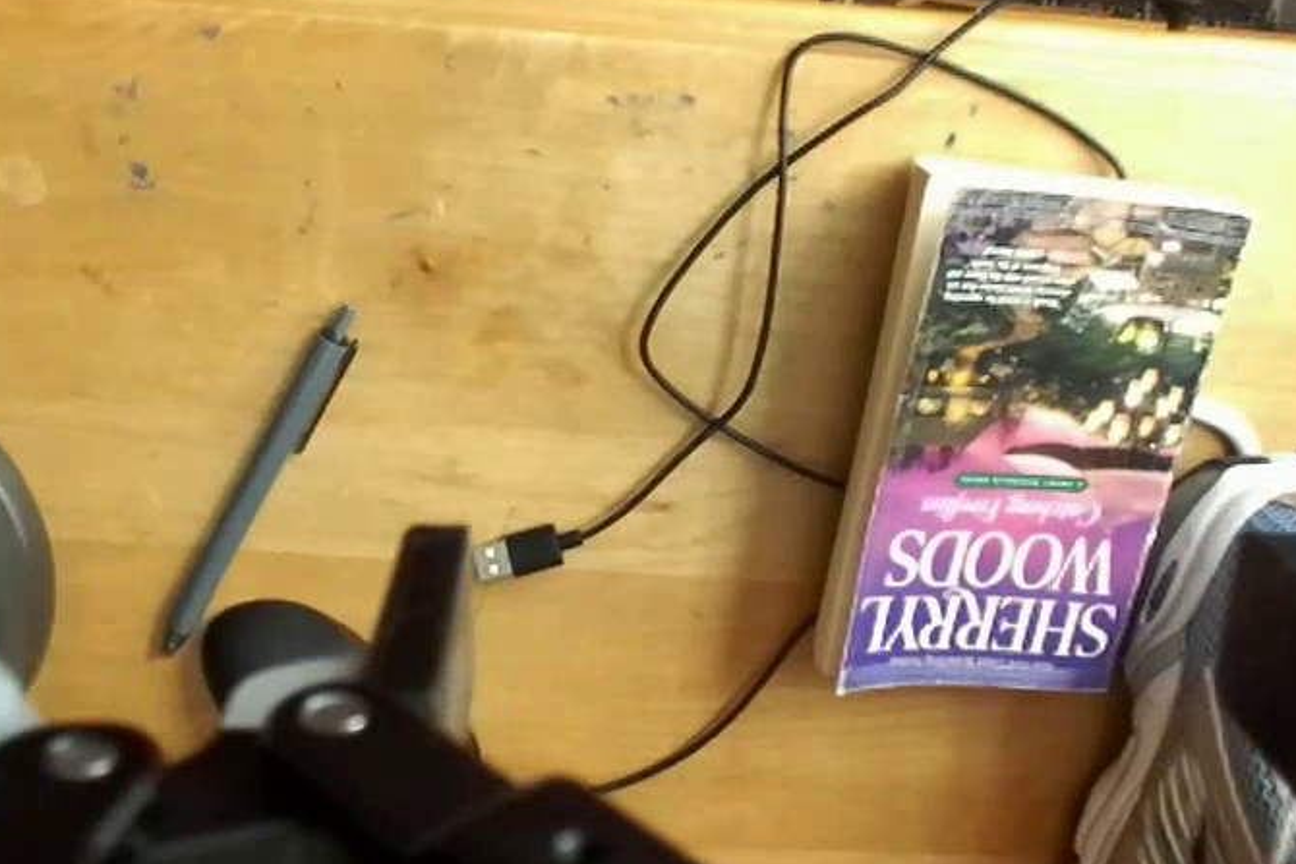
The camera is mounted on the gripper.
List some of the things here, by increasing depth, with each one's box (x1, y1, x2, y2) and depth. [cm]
- purple paperback book: [818, 160, 1248, 694], 43.4 cm
- gray pen: [161, 305, 358, 653], 46.2 cm

